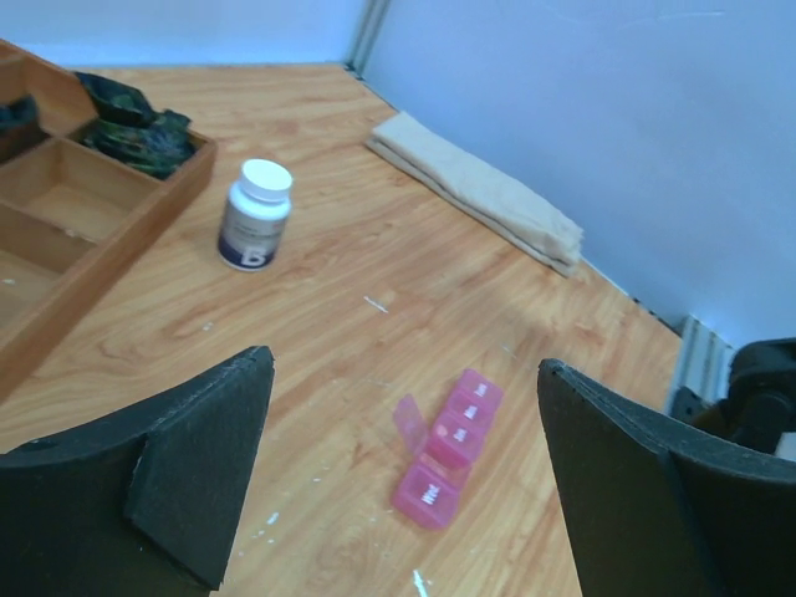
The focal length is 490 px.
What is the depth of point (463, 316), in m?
0.510
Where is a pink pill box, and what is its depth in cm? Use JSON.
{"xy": [445, 450], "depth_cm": 36.4}
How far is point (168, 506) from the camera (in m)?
0.086
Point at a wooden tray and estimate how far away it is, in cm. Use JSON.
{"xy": [81, 214], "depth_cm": 38.1}
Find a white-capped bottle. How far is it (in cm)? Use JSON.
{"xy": [258, 199], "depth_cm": 37.7}
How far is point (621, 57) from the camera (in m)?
0.684
